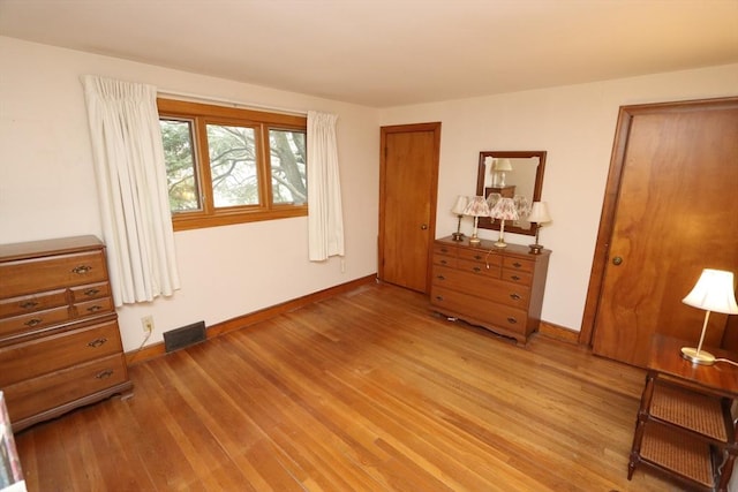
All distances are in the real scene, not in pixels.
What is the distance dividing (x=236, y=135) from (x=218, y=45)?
1.08m

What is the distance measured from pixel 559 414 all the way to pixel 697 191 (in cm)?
185

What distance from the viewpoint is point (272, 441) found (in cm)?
192

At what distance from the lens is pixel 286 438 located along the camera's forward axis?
6.39ft

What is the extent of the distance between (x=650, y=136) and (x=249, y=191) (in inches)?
132

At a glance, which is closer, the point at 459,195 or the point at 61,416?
the point at 61,416

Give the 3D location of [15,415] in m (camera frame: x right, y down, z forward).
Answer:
(-2.01, 0.96, 1.87)

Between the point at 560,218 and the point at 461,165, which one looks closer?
the point at 560,218

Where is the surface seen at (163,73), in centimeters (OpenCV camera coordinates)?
(-155, -130, 247)

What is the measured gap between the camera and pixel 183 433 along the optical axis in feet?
6.47

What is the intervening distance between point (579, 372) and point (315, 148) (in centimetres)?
314

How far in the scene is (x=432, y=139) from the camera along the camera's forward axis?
12.4ft

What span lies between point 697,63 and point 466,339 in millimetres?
2625

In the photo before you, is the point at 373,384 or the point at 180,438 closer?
the point at 180,438

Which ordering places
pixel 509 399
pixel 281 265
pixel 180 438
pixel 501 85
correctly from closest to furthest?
pixel 180 438
pixel 509 399
pixel 501 85
pixel 281 265

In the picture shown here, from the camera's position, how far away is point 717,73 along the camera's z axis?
222 centimetres

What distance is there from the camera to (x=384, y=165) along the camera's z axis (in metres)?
4.28

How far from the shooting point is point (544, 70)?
241 cm

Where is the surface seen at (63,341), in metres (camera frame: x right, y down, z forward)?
(-1.84, 0.58, 1.98)

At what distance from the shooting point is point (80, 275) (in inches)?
78.3

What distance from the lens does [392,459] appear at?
71.5 inches

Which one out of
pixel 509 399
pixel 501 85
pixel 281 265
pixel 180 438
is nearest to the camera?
pixel 180 438

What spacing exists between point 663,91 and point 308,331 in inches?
138
